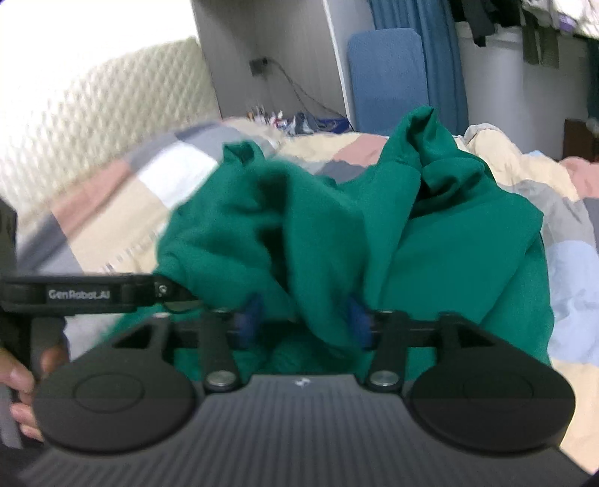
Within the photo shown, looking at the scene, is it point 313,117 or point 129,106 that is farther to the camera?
point 313,117

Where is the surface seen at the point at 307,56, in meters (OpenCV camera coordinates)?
(0.009, -0.952, 1.283)

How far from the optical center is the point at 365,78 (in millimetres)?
1262

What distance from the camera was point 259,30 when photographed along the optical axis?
4.064 ft

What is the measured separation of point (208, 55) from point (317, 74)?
59.9 centimetres

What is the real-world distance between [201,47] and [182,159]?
71.0cm

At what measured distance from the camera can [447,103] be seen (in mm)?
1781

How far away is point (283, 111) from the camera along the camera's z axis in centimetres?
153.8

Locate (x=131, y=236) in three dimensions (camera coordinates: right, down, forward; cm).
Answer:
(-40.3, 0.9, 55.1)

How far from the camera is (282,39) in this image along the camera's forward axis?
1.253 meters

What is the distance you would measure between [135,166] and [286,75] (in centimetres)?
109.9

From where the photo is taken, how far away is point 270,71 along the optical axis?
4.580 feet

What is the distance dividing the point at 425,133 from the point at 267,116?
126.1 centimetres

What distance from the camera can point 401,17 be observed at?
154.5 cm

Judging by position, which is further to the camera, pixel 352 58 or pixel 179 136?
pixel 352 58

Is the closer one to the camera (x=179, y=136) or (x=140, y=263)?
(x=140, y=263)

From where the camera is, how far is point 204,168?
2.290 ft

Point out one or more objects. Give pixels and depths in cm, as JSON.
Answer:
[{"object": "quilted headboard", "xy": [94, 105], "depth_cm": 63.1}, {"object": "bed", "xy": [124, 202], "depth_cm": 58.0}]
